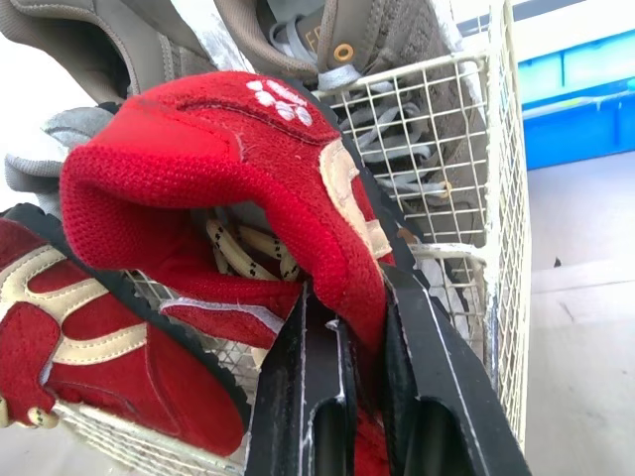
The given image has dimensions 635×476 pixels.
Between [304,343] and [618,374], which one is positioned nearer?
[304,343]

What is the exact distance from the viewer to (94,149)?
0.199 ft

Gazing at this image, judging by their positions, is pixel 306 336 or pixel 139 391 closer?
pixel 306 336

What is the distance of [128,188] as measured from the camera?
0.201ft

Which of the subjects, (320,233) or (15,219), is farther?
(15,219)

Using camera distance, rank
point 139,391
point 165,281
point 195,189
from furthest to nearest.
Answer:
point 139,391 > point 165,281 > point 195,189

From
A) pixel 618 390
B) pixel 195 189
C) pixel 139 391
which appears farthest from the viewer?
pixel 618 390

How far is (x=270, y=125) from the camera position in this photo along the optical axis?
7.8cm

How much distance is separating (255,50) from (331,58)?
0.034m

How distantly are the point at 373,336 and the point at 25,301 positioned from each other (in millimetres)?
154

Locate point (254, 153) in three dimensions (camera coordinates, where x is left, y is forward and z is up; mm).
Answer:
(11, 68, 15)

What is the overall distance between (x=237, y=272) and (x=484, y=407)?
0.065m

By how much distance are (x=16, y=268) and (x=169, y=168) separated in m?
0.143

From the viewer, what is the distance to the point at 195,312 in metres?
0.103

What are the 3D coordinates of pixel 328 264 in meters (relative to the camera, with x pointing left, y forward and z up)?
(-0.002, 0.064, -0.004)

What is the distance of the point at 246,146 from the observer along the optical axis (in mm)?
69

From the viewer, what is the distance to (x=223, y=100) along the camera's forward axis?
0.255ft

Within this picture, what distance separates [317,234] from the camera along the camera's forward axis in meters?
0.065

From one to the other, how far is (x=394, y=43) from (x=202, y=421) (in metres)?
0.186

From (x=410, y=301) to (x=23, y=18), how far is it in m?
0.247

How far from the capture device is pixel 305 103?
9.7cm

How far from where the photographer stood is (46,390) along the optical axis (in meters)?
0.160

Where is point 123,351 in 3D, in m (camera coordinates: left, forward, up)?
(0.084, 0.169, -0.049)
